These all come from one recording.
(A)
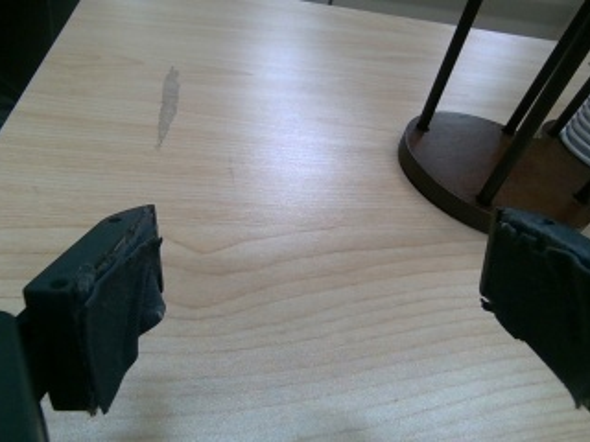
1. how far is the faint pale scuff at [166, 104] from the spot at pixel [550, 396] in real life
21.9 centimeters or so.
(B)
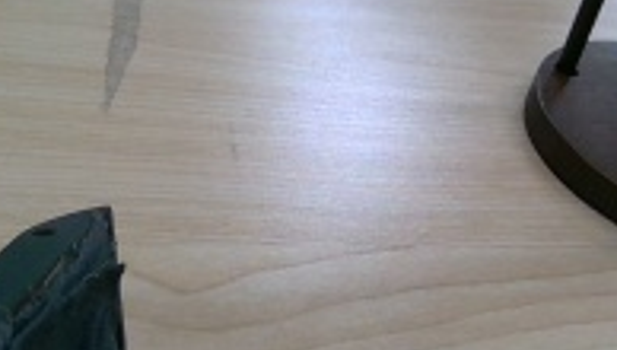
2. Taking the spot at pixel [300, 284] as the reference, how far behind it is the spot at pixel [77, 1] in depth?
Something like 8.0 centimeters.
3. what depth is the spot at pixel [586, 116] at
The camera is 21.3 centimeters from the spot at pixel [586, 116].
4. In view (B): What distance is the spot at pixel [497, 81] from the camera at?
That's 24.4 centimeters.
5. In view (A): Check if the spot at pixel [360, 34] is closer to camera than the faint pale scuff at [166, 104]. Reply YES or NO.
NO
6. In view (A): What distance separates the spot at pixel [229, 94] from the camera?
The spot at pixel [229, 94] sits about 24.4 centimeters away.
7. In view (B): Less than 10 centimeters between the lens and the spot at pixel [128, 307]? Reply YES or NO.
NO
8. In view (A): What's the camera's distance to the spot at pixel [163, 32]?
The depth is 29.2 centimeters.
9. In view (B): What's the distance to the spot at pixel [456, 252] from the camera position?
17.3 centimeters.
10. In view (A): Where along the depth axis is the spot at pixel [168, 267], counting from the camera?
That's 14.3 centimeters.
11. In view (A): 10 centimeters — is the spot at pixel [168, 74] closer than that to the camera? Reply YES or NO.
NO
